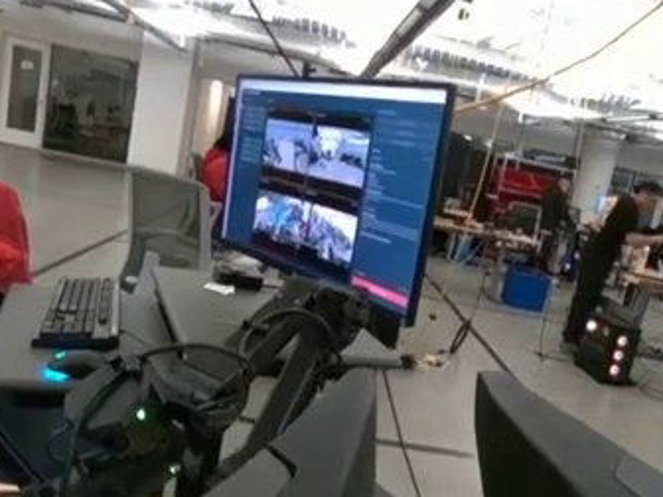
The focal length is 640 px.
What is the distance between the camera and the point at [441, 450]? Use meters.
Looks like 3.21m.
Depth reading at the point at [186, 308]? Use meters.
Roughly 1.40m.
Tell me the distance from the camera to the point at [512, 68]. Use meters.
Somewhere near 5.24m.
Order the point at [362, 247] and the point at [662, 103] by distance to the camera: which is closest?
The nearer one is the point at [362, 247].
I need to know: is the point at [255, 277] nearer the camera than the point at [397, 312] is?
Nope.
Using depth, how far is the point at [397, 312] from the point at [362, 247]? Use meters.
Close to 0.15m.
